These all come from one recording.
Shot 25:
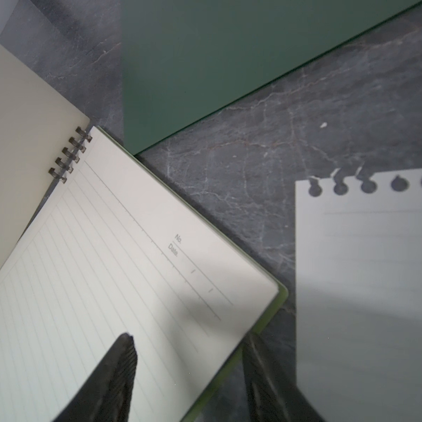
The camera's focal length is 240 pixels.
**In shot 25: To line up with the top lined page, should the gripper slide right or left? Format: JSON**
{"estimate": "left"}

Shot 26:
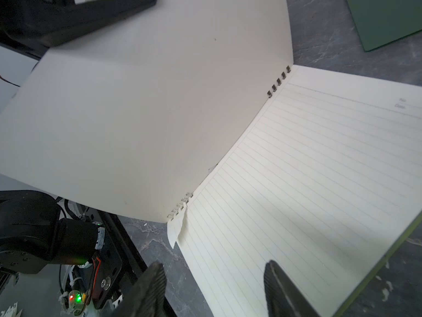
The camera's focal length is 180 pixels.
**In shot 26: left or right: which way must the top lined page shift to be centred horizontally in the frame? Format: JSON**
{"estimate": "left"}

